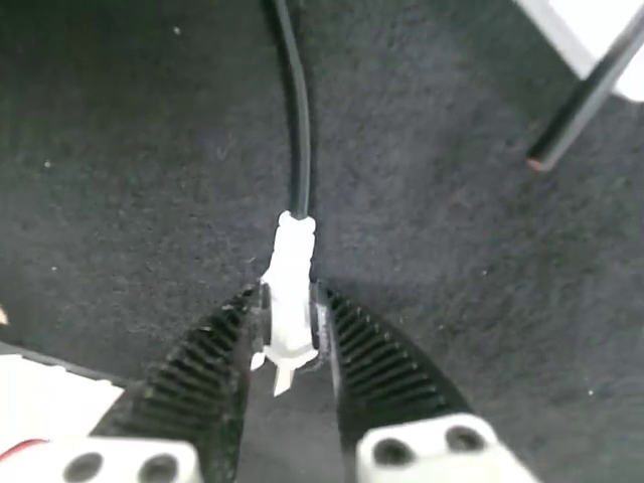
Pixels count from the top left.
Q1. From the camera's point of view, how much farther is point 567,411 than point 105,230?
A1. 2.4 cm

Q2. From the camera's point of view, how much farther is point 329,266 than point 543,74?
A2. 2.8 cm

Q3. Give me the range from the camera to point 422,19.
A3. 8.9 cm

